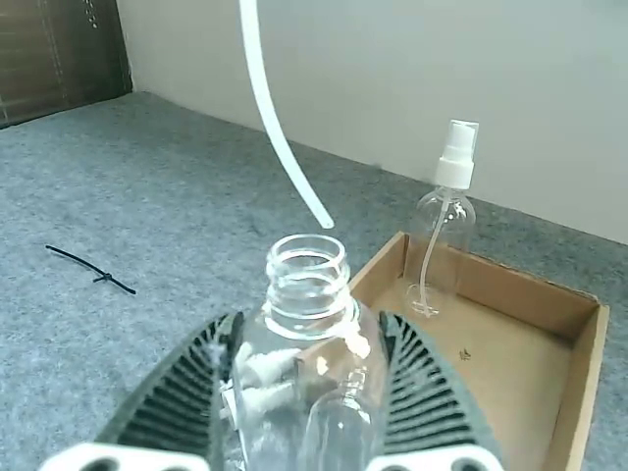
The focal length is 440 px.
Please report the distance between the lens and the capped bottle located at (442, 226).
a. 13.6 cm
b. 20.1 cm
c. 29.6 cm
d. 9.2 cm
c
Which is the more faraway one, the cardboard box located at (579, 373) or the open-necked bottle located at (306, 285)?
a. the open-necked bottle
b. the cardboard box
b
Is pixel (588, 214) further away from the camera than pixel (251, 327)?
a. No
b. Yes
b
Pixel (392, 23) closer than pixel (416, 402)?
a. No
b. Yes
a
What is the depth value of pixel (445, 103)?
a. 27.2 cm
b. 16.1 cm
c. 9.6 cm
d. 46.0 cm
d
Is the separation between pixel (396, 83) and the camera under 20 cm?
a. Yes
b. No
b
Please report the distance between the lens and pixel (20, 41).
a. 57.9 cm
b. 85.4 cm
a
